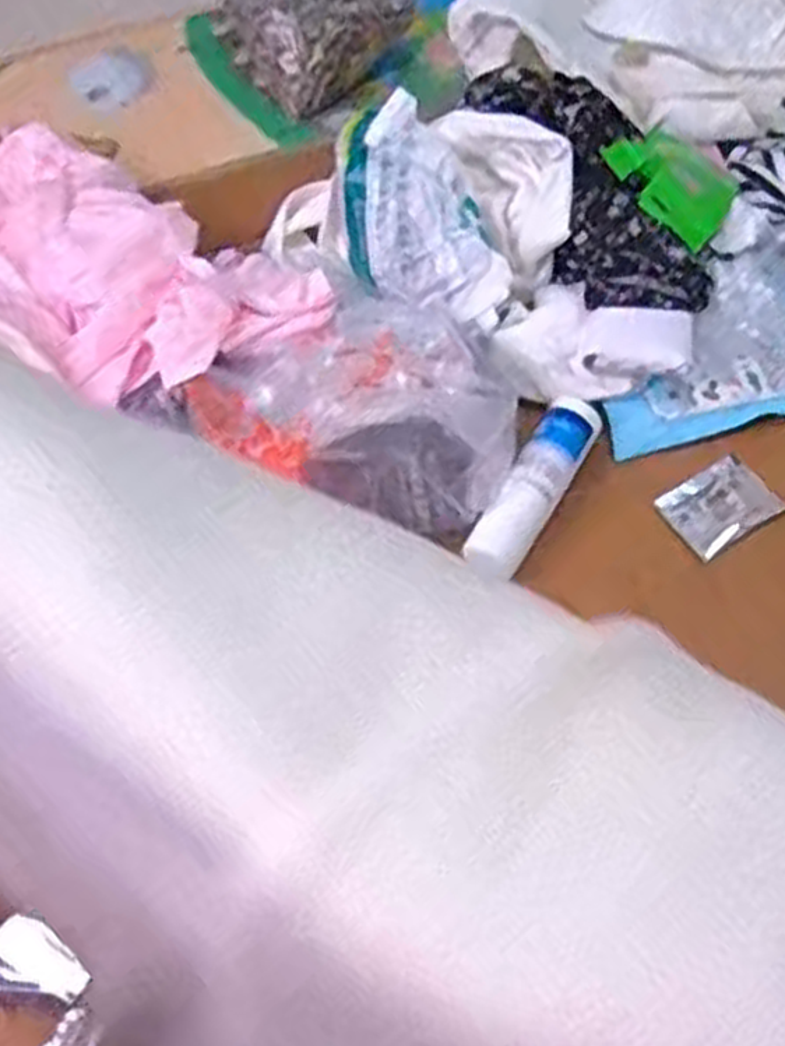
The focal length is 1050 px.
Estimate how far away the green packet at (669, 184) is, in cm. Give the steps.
Edges: (603, 147), (713, 240)
Actual size ≈ 11.0 cm
Size in the image = sqrt((713 - 603)^2 + (240 - 147)^2) = 144 px
Distance = focal length * actual size / size in the image = 1050 * 11.0 / 144 = 80.2 cm
